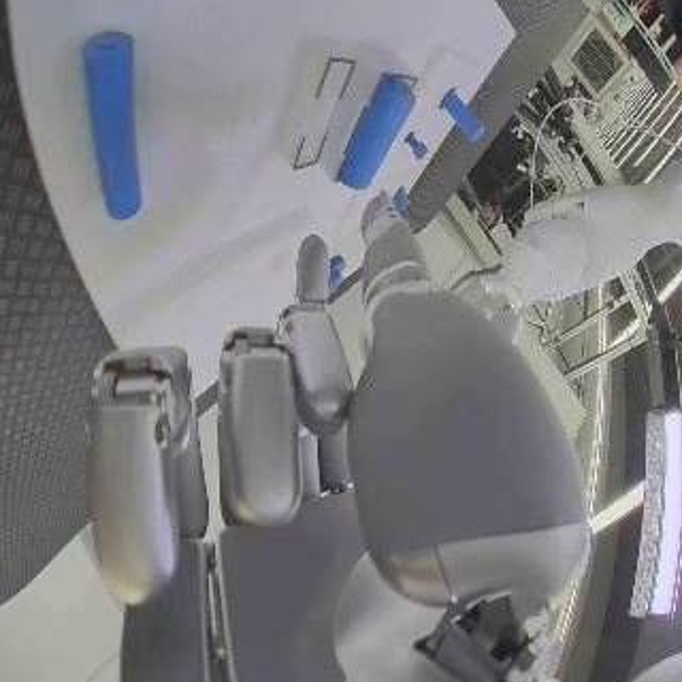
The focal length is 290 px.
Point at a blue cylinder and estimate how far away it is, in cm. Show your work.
Pixel: (384, 118)
Edges: (345, 184), (404, 80)
Size in the image = sqrt((404 - 345)^2 + (184 - 80)^2) = 120 px
Physical size ≈ 6.6 cm
Distance = focal length * physical size / size in the image = 290 * 6.6 / 120 = 15.9 cm
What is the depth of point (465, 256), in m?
1.366
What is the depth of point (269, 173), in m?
0.156
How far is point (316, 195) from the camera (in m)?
0.217
